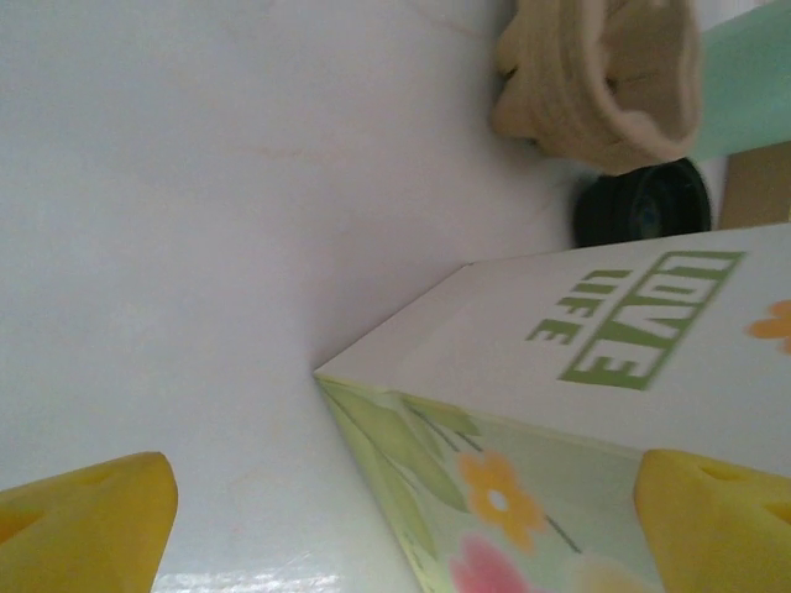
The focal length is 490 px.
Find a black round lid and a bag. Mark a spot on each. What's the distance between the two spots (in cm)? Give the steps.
Black round lid: at (643, 204), depth ~ 31.4 cm
Bag: at (593, 409), depth ~ 11.5 cm
Offset in the image plane ~ 14.3 cm
Depth offset = 31.4 - 11.5 = 19.9 cm
Total distance = sqrt(offset in the image plane**2 + depth offset**2) = sqrt(14.3**2 + 19.9**2) = 24.5 cm
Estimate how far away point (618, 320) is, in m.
0.144
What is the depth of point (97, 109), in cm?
17.1
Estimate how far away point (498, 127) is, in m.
0.275
